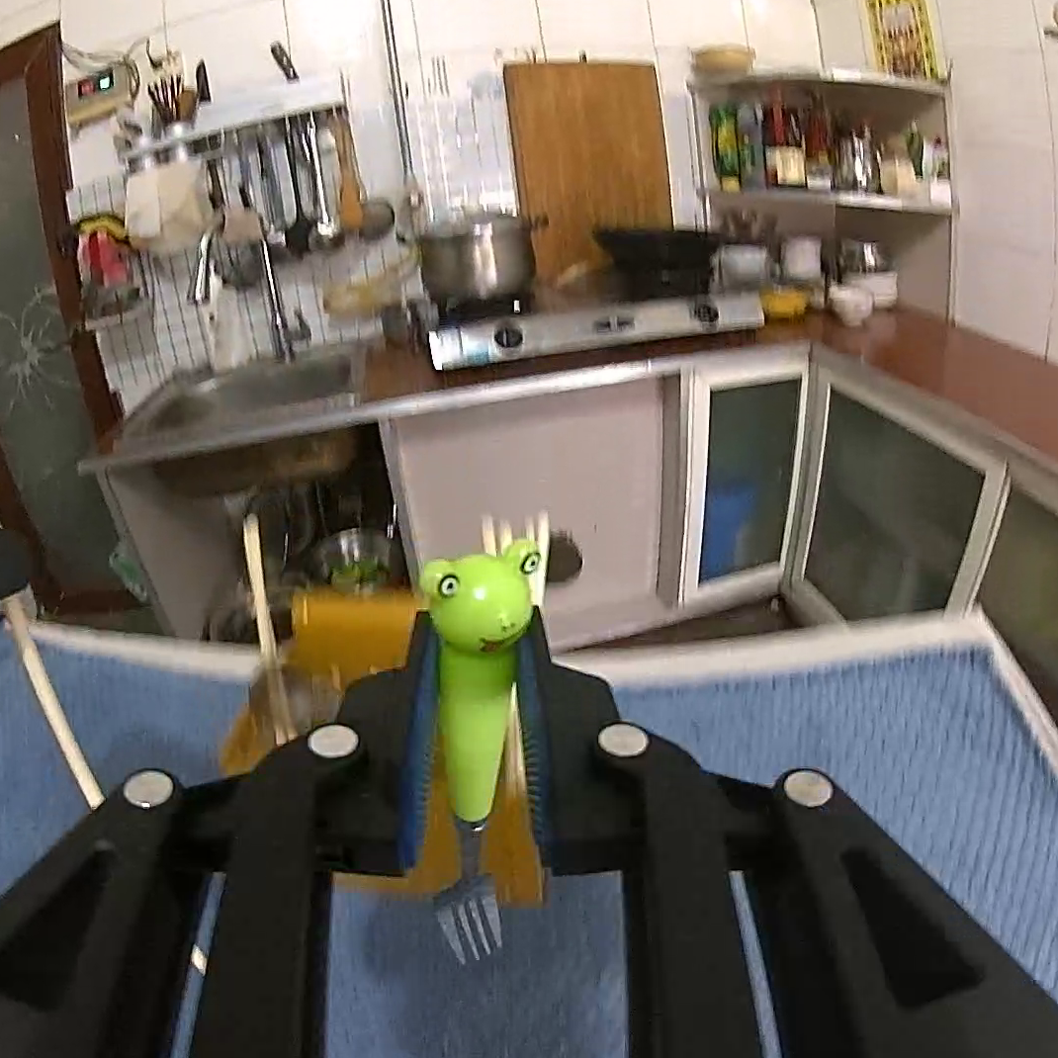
Query: If the blue towel at (925, 739) swapped spots with whatever lies at the centre of the frame, would the centre item head left or right?
Options: left | right
Result: right
Query: Which way should I slide the picture under the crop box to centre the blue towel at (925, 739), right or left?
Options: left | right
Result: left
